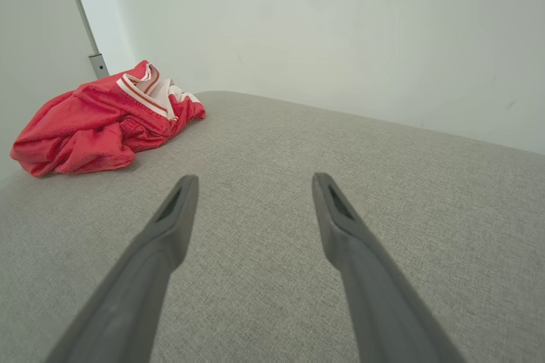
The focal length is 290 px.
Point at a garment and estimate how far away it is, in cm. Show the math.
Position in the image: (97, 124)
Opposite edges: (20, 165), (181, 89)
Size in the image = √((181 − 20)² + (165 − 89)²) = 178 px
Physical size ≈ 23.8 cm
Depth = focal length × physical size / size in the image = 290 × 23.8 / 178 = 38.8 cm
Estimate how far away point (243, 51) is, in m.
0.748
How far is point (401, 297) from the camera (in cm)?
6.4
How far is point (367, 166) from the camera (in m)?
0.295
